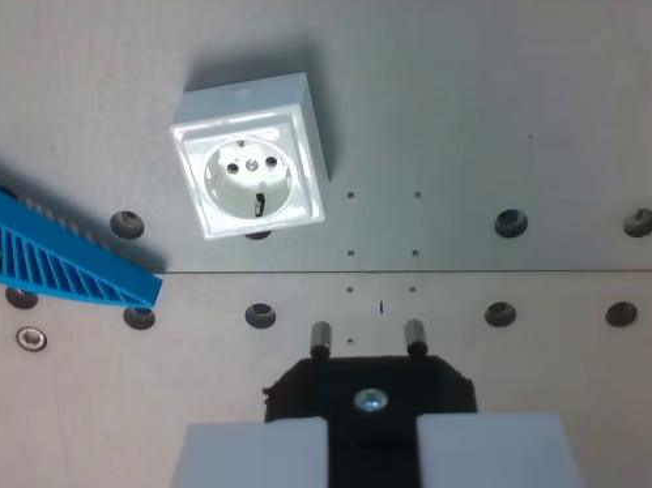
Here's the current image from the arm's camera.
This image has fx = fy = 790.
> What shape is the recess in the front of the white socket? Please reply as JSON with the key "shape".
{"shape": "round"}
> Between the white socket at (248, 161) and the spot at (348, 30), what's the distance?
Approx. 8.0 centimetres
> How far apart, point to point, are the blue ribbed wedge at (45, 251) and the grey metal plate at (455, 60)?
Approx. 23.0 centimetres
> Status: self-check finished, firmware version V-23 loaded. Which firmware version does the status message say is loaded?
Version V-23.
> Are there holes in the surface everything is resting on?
Yes, the metal surface has a number of round holes in it.
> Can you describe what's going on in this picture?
A white power socket in a boxy housing sits on a grey metal surface with a seam running across it. A blue ribbed piece pokes in from the left, and a gripper with black and pale parts is visible at the bottom.
